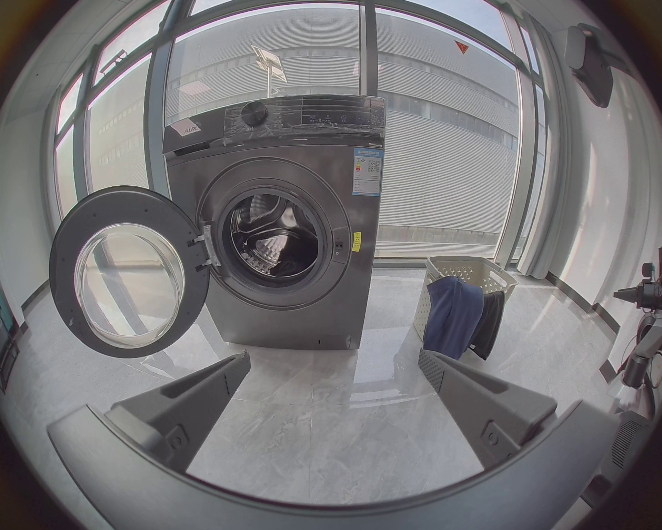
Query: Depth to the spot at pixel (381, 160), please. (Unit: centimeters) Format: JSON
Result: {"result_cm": 37.5}
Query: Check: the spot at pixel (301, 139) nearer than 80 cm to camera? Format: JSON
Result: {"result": true}
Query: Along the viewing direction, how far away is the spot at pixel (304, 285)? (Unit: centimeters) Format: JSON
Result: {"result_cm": 53.9}
